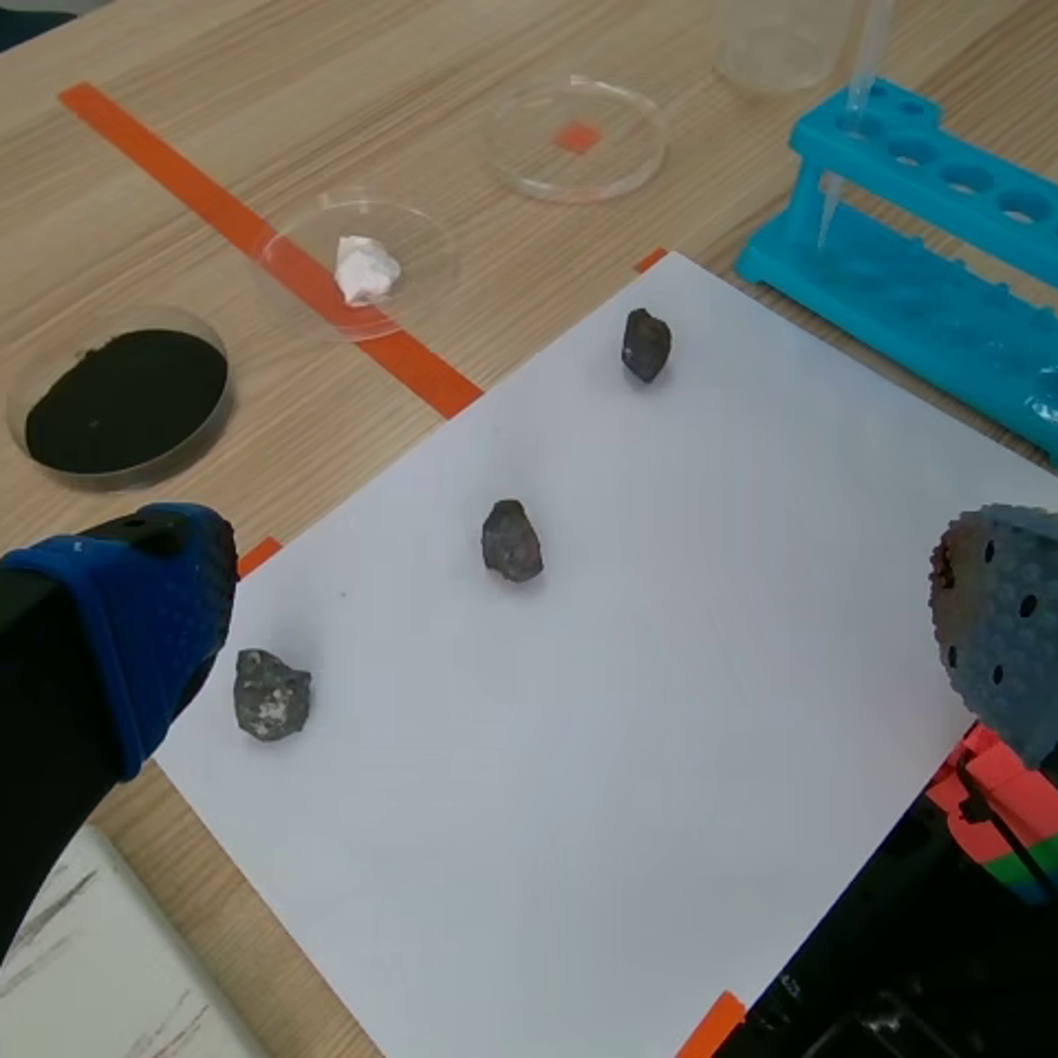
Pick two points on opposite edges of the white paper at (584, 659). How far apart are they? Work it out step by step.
True span ≈ 20.7 cm
Edge pixels: (365, 489), (856, 870)
Span in the image = sqrt((856 - 365)^2 + (870 - 489)^2) = 621 px
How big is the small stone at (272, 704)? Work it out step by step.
True span ≈ 2.6 cm
Edge pixels: (272, 655), (272, 739)
Span in the image = 739 - 655 = 84 px
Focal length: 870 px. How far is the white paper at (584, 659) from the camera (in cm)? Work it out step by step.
Depth = focal length * true span / span in the image = 870 * 20.7 / 621 = 29.0 cm
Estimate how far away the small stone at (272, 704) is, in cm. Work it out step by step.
Depth = focal length * true span / span in the image = 870 * 2.6 / 84 = 26.9 cm
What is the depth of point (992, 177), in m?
0.299
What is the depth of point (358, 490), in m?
0.326
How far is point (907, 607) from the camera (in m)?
0.294
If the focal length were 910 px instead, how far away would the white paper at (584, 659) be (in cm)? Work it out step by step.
Depth = focal length * true span / span in the image = 910 * 20.7 / 621 = 30.3 cm
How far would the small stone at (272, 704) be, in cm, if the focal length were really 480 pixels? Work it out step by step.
Depth = focal length * true span / span in the image = 480 * 2.6 / 84 = 14.9 cm
